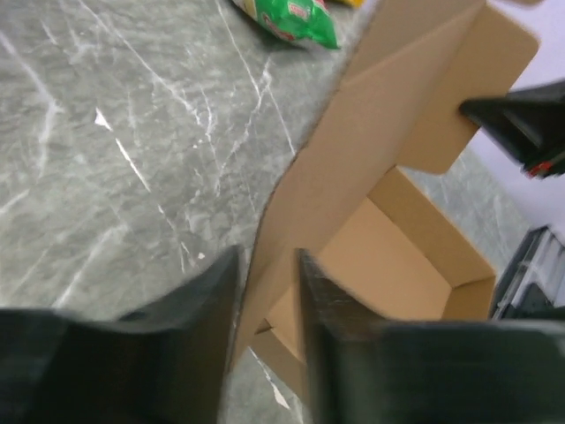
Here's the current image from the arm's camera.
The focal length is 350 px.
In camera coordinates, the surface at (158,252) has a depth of 297 mm.
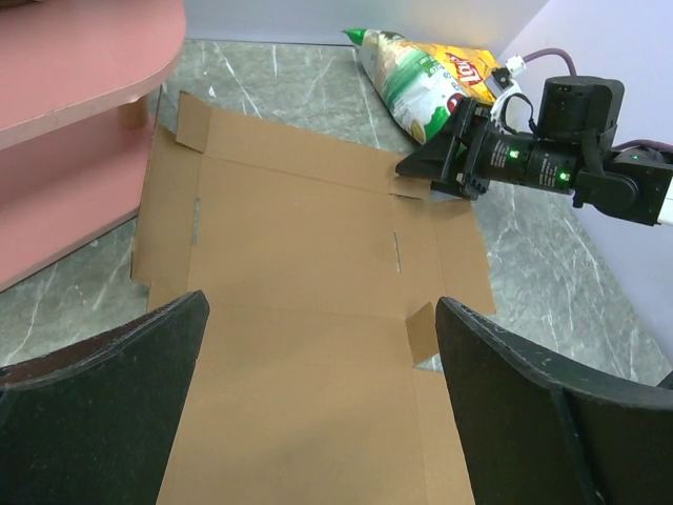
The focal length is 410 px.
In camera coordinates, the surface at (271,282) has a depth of 456 mm.
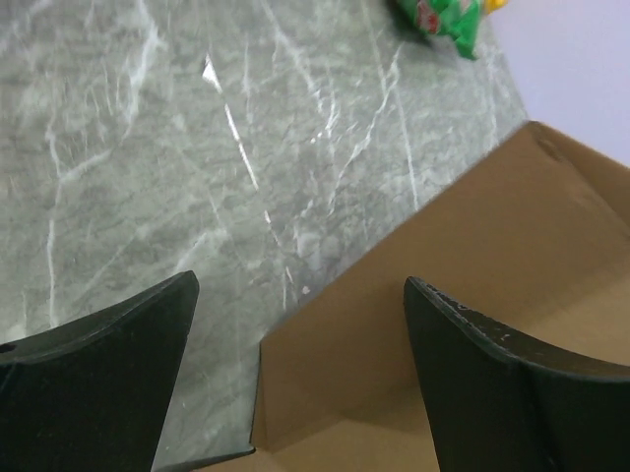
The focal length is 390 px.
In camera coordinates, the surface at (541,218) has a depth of 127 mm.
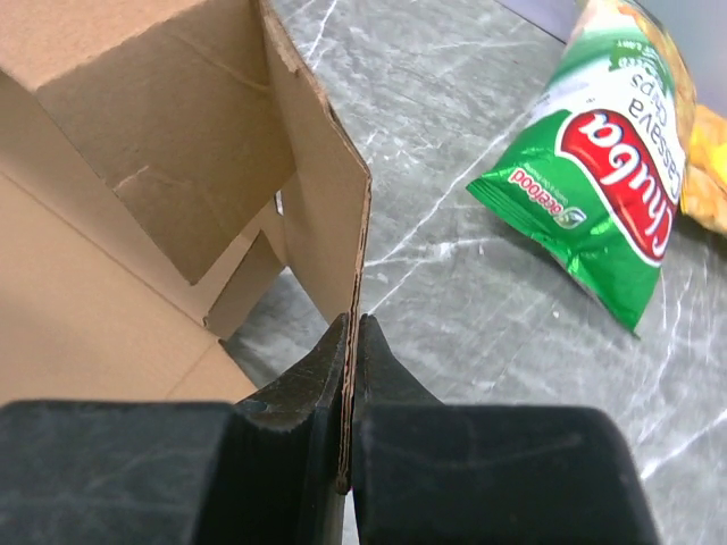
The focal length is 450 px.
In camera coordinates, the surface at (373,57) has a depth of 382 mm.
